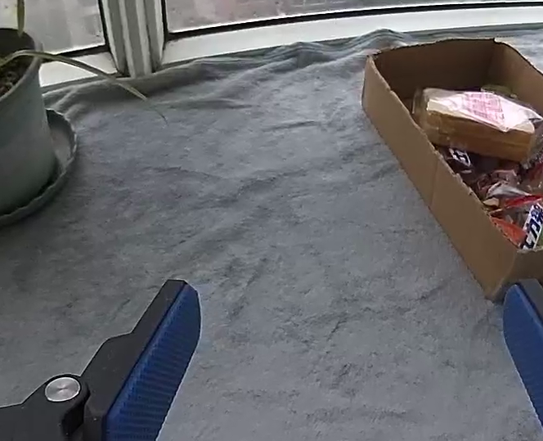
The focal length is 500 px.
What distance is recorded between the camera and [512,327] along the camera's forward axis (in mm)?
109

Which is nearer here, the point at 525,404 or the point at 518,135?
the point at 525,404

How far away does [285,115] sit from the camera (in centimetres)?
49.1

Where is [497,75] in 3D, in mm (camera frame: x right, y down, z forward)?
(246, -157, 496)

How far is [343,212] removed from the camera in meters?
0.41

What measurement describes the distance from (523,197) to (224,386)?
257mm

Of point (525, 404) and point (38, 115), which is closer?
point (525, 404)

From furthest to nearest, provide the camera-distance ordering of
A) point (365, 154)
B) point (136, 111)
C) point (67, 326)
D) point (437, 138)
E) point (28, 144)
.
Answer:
1. point (136, 111)
2. point (365, 154)
3. point (437, 138)
4. point (28, 144)
5. point (67, 326)

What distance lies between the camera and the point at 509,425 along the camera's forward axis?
28.3 centimetres

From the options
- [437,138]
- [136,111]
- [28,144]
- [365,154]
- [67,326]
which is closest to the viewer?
[67,326]

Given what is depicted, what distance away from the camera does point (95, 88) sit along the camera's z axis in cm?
50.0

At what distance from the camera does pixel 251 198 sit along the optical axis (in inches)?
16.51

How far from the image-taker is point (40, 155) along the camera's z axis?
399 millimetres

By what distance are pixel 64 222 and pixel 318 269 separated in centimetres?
21.3

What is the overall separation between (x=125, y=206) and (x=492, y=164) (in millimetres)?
315

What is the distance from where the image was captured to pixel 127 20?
458 mm

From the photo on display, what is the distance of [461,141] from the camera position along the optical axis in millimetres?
404

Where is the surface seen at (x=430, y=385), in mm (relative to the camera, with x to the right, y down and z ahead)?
(100, 111, 309)

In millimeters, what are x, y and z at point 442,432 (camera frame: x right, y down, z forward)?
(102, 137, 286)

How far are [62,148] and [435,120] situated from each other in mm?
345

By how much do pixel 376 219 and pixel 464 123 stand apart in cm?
11.2

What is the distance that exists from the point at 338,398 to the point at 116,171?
27.2 centimetres

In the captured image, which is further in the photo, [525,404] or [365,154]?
[365,154]
